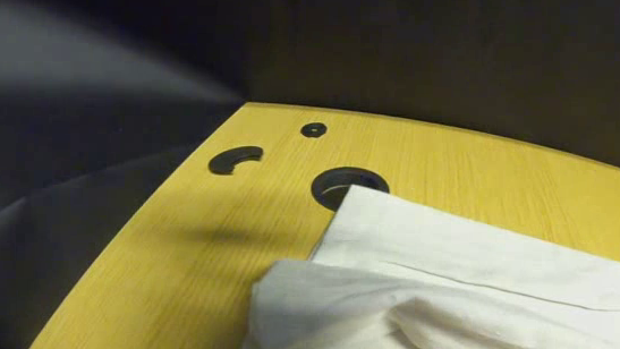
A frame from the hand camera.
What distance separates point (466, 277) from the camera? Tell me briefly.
Somewhere near 0.169 m.

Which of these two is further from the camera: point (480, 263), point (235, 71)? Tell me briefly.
Point (235, 71) lies farther out.

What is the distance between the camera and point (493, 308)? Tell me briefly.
It's 0.121 m away.

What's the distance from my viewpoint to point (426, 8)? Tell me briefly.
Somewhere near 0.235 m.

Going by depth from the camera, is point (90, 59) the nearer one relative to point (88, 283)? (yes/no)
No

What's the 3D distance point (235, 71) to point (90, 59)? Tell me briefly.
Close to 0.154 m.

